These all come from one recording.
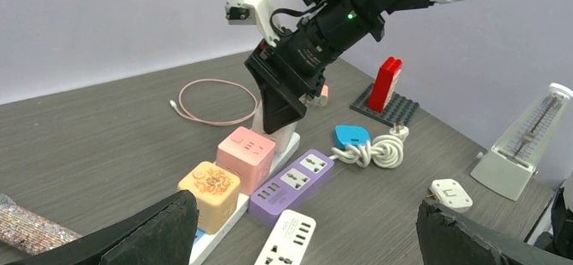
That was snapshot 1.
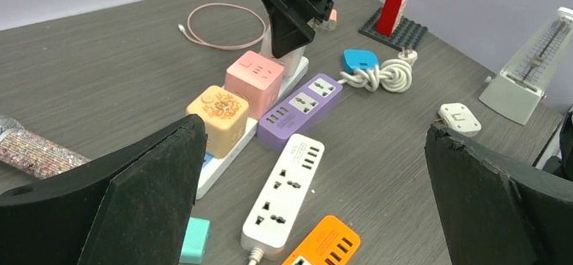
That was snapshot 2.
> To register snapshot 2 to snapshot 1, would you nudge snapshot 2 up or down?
down
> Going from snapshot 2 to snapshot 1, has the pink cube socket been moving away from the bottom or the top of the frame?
the top
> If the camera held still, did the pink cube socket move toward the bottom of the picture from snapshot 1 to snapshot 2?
no
